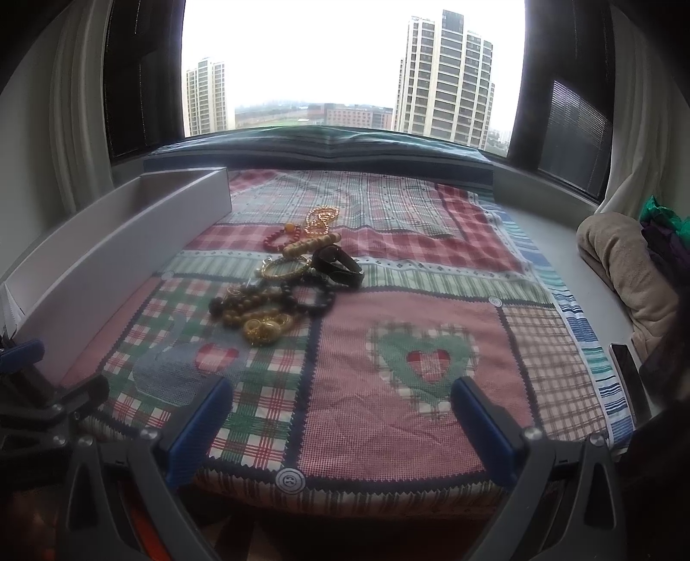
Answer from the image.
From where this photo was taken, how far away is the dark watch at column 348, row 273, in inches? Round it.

13

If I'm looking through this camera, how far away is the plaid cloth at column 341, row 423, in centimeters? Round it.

20

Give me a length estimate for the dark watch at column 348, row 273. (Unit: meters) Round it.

0.07

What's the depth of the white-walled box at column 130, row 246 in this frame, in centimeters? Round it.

28

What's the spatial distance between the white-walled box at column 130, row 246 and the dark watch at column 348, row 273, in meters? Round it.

0.31

